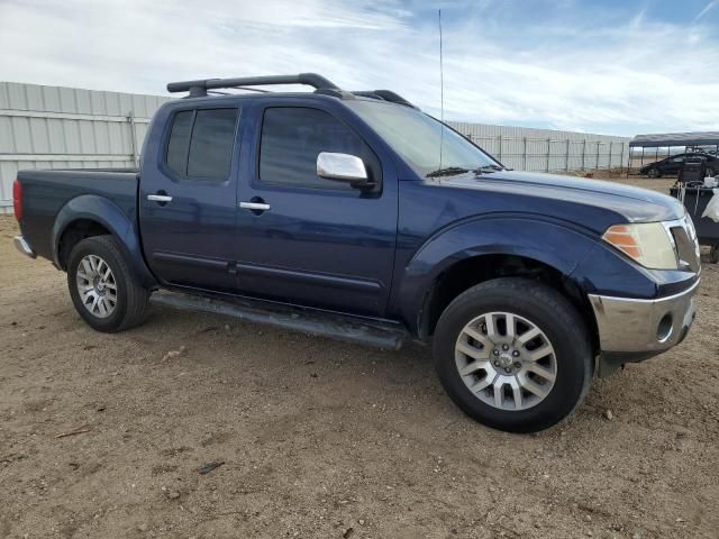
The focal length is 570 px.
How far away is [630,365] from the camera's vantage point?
403 cm

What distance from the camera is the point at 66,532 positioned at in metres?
2.33

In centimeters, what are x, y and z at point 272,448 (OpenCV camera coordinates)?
(-46, 94, 297)

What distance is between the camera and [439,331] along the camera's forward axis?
3193 mm

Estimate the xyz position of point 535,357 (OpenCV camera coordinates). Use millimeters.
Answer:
(915, 459, 2957)

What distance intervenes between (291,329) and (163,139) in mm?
1859

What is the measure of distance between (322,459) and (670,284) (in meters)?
1.93

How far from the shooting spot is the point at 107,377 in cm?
392

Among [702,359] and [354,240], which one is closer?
[354,240]

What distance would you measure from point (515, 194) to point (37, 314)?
4.71 m

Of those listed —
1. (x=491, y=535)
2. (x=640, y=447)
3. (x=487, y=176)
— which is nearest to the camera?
(x=491, y=535)

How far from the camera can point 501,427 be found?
3.09 m

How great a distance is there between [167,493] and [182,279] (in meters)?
2.05

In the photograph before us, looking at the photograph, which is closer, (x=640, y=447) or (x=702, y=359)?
(x=640, y=447)

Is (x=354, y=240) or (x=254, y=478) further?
(x=354, y=240)

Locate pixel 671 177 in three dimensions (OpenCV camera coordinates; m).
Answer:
(19.21, -5.64, 35.03)

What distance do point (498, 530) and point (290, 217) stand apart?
215 cm

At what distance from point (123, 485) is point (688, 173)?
11265 mm

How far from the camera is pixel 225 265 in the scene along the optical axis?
397 centimetres

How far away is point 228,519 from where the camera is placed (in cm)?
240

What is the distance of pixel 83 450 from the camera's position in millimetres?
2971

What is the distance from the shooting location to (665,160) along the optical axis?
34625mm

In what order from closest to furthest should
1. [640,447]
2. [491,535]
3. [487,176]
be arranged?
[491,535] < [640,447] < [487,176]
